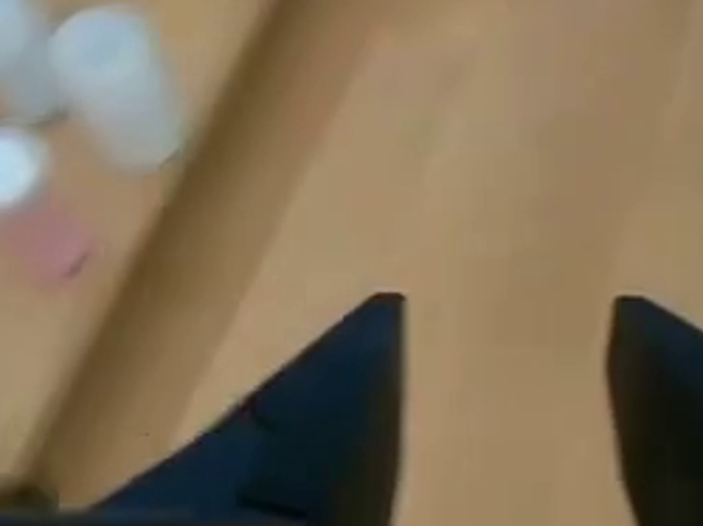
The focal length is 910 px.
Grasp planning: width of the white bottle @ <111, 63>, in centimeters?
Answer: I'd estimate 3.6 cm.
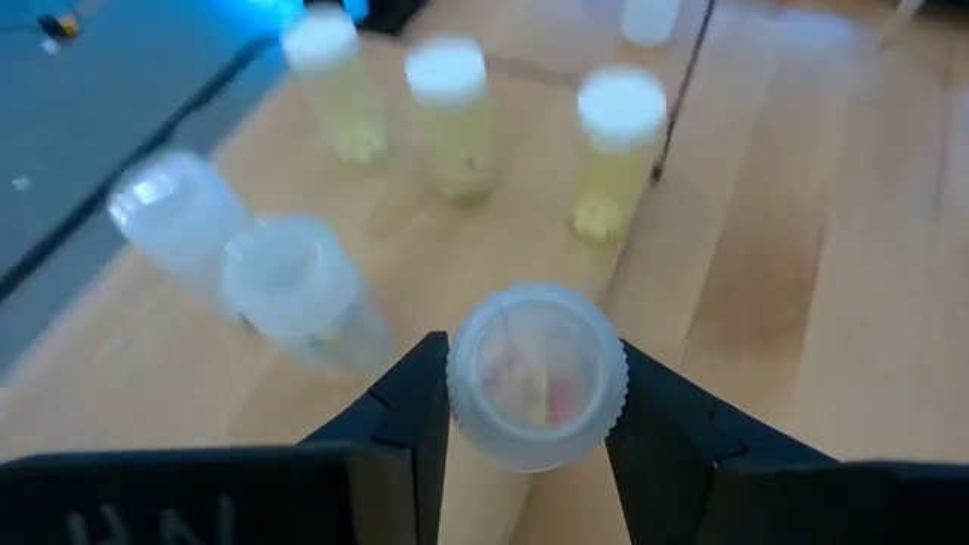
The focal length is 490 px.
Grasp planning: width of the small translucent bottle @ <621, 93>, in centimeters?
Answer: I'd estimate 2.4 cm.
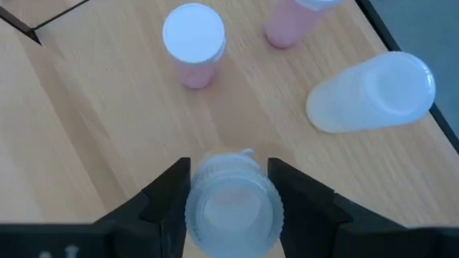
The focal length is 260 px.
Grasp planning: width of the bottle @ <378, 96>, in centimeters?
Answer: I'd estimate 3.0 cm.
